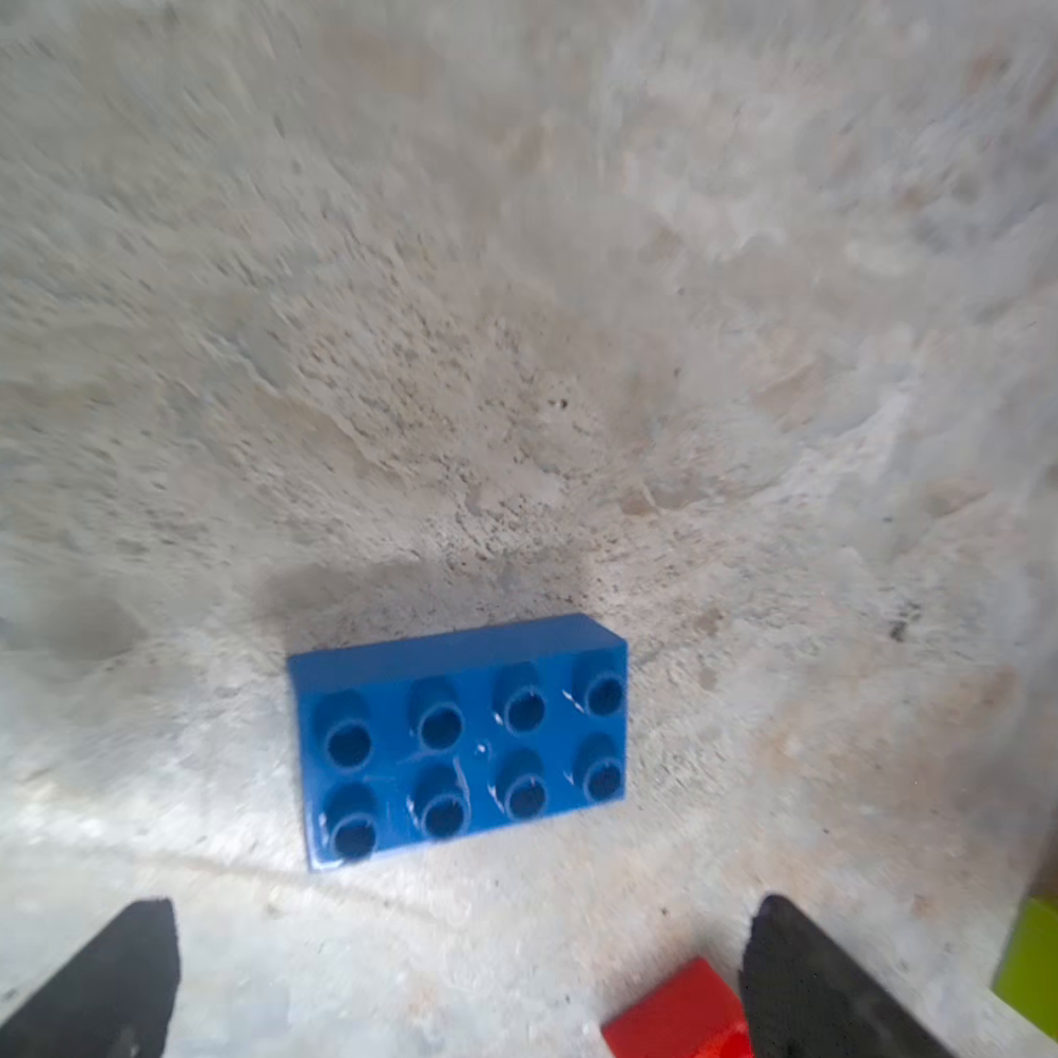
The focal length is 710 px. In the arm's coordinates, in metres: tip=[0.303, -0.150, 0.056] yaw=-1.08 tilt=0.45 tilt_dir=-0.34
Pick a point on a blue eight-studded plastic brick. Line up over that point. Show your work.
Blue eight-studded plastic brick: at (463, 744)
Spot straight below the gripper: (411, 818)
Offset right in the image ≈ 0.009 m
Offset up in the image ≈ 0.011 m
Image right, in the arm's axes = (cos(yaw), sin(yaw)) = (cos(-1.08), sin(-1.08)) = (0.471, -0.882)
Image up, in the arm's axes = (-sin(yaw), cos(yaw)) = (0.882, 0.471)
Move = offset right * image right + offset up * image up = 0.009 * (0.471, -0.882) + 0.011 * (0.882, 0.471) = (0.014, -0.003) m
New position = tip + move = (0.303, -0.150) + (0.014, -0.003) = (0.317, -0.153) m
Distance to move = sqrt(0.014^2 + (-0.003)^2) = 0.014 m
Already lined up (within 0.02 m)? 0.014 < 0.02, so yes
